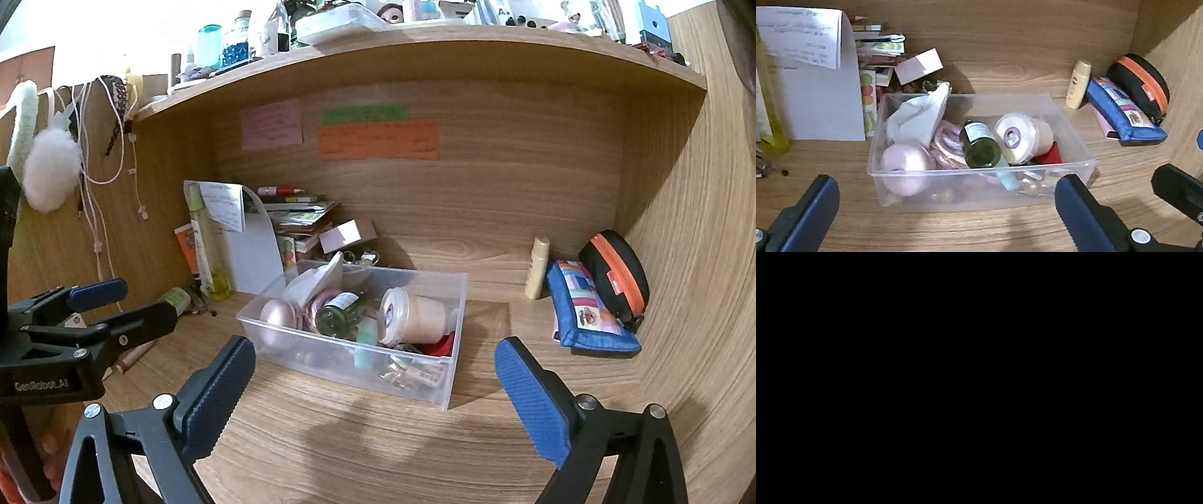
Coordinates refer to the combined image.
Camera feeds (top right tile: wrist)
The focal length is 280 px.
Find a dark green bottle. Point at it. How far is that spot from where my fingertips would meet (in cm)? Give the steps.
Where the fingertips would meet: at (947, 173), depth ≈ 13.1 cm
Dark green bottle: at (980, 145), depth ≈ 29.5 cm
Ahead = object depth − fingertip depth = 29.5 − 13.1 = 16.4 cm
Right of the fingertips ≈ 3.5 cm
Down from the fingertips ≈ 1.3 cm
Total distance = √(ahead² + right² + down²) = √(16.4² + 3.5² + 1.3²) = 16.8 cm
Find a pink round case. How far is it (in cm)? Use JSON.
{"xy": [904, 163], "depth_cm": 28.8}
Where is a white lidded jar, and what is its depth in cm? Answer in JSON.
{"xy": [1021, 138], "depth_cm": 33.9}
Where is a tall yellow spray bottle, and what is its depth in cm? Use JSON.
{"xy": [758, 83], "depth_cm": 30.5}
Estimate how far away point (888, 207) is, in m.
0.298
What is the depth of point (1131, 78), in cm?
44.6
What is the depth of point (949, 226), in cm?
29.8
